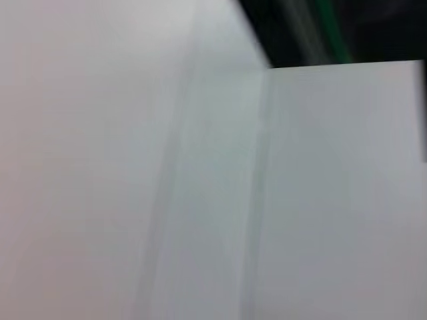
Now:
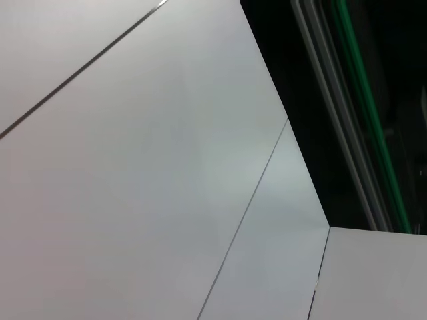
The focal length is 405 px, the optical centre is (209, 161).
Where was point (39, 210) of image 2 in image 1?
out of view
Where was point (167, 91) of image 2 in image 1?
out of view
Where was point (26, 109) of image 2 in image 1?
out of view
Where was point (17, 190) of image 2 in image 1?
out of view
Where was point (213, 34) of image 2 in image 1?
out of view
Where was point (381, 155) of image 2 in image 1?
out of view
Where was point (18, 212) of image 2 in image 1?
out of view
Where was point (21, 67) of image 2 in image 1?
out of view
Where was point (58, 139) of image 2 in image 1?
out of view
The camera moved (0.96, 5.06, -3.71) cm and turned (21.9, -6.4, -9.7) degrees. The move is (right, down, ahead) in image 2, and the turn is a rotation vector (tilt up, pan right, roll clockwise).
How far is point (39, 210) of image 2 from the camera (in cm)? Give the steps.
In image 1: out of view, so can't triangulate
Depth by eye ≈ 43.0 cm
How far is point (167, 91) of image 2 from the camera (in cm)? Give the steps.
In image 1: out of view, so can't triangulate
Depth by eye ≈ 62.3 cm
